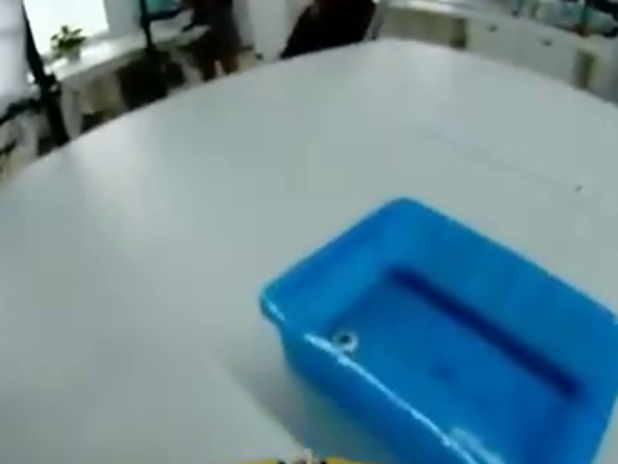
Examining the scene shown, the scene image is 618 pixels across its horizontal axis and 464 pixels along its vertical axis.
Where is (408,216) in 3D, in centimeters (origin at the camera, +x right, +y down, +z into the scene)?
(6.3, -1.0, 23.7)

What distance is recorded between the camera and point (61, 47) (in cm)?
213.5

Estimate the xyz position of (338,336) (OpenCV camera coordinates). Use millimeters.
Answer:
(18, 62, 220)

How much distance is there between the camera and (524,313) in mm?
195

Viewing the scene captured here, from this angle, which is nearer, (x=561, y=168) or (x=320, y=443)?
(x=320, y=443)

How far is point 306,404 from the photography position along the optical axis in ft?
0.621

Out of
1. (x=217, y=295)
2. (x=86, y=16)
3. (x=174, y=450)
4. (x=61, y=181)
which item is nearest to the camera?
(x=174, y=450)

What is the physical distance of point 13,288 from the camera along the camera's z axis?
281 mm

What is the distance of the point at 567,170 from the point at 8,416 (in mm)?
597

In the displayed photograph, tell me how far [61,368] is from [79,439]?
62mm

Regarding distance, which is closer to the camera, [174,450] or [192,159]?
[174,450]

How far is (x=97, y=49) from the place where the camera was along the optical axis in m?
2.366

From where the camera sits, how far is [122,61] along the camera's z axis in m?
1.672

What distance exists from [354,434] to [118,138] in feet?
1.824

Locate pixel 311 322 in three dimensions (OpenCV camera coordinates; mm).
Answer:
(2, 52, 216)

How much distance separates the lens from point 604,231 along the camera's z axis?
29.0cm

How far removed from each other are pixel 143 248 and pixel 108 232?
0.060 m

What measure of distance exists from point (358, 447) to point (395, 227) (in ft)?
0.448

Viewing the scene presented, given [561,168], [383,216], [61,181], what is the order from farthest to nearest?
1. [61,181]
2. [561,168]
3. [383,216]

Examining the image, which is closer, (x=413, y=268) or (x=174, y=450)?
(x=174, y=450)

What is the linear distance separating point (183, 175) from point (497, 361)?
0.356 meters

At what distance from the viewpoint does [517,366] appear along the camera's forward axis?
0.192 metres

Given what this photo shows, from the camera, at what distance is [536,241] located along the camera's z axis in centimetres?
28.2
